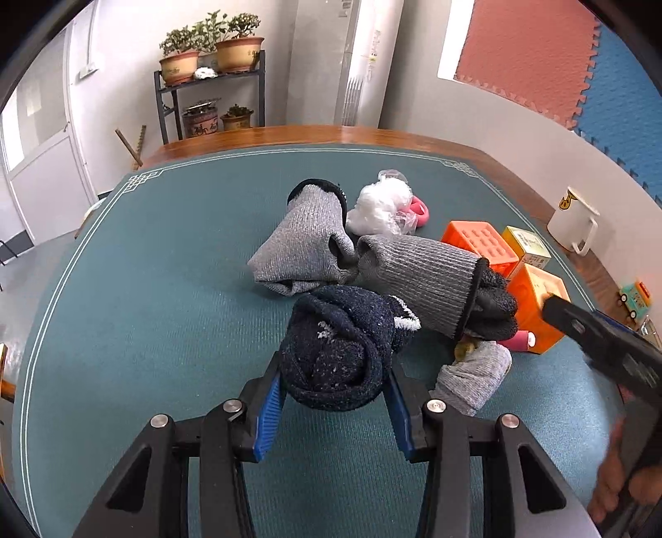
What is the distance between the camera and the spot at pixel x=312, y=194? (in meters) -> Roughly 0.196 meters from the viewpoint.
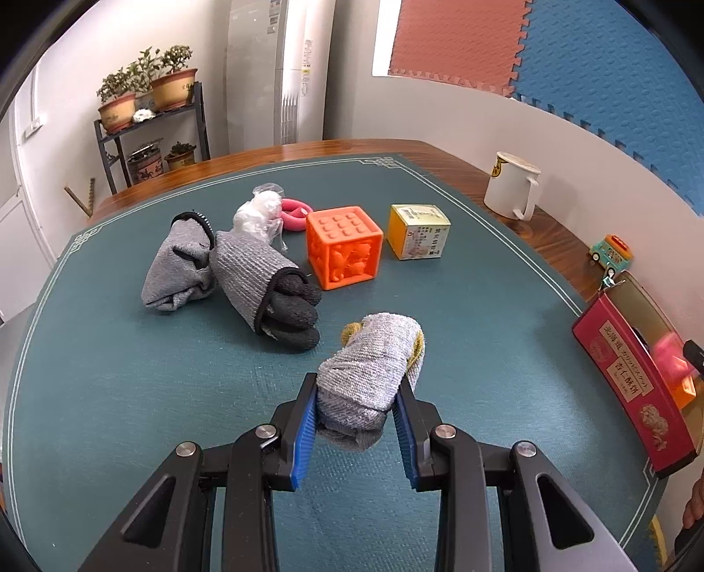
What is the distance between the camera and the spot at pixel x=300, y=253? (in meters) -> Roughly 0.277 meters from the viewpoint.
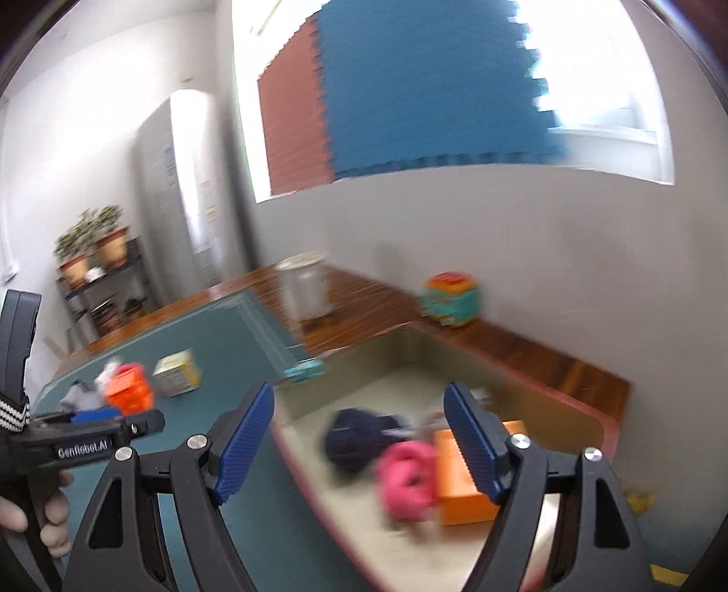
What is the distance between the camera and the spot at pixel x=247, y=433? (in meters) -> Roughly 0.083 meters from the viewpoint.
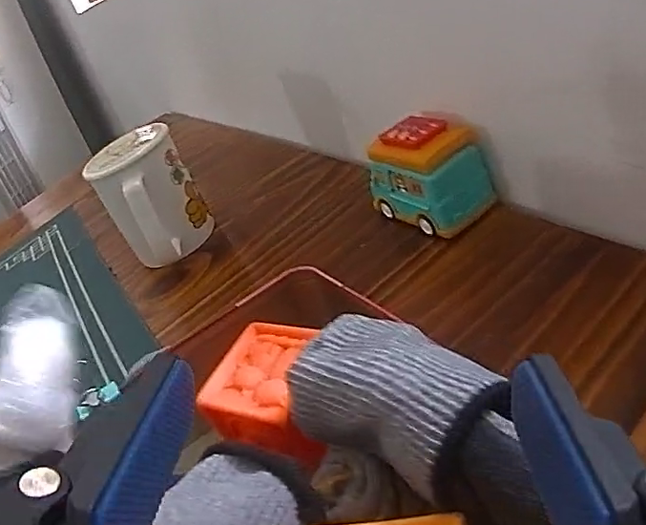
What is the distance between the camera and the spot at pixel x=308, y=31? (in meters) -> Roughly 0.450 meters from the viewpoint.
